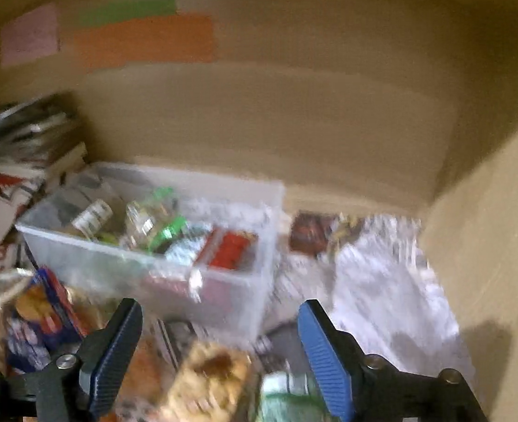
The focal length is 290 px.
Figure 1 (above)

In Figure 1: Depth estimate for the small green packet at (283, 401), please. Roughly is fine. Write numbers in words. Sixteen centimetres
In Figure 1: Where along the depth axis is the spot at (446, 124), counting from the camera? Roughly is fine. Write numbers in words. Thirty centimetres
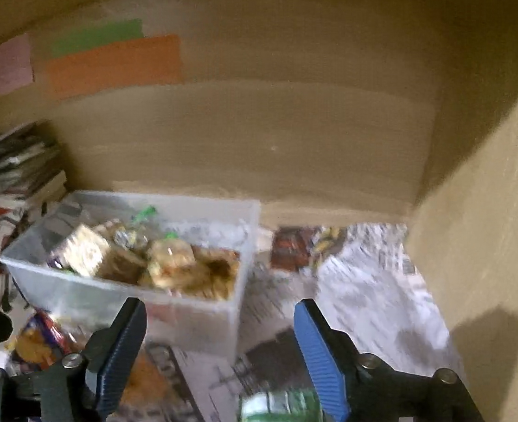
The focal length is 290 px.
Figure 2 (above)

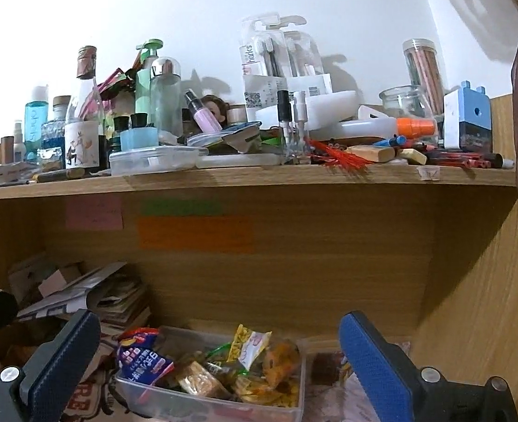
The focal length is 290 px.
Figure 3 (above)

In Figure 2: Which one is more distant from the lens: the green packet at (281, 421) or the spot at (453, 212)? The spot at (453, 212)
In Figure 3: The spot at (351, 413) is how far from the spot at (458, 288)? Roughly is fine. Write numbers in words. Twenty-four centimetres
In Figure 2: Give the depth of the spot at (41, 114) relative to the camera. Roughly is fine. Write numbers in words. Thirty-two centimetres
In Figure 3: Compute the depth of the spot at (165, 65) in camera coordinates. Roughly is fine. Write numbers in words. Thirty-two centimetres
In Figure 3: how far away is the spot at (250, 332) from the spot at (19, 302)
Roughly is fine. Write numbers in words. Forty-seven centimetres
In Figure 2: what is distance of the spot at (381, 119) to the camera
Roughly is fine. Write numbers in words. Thirty-one centimetres
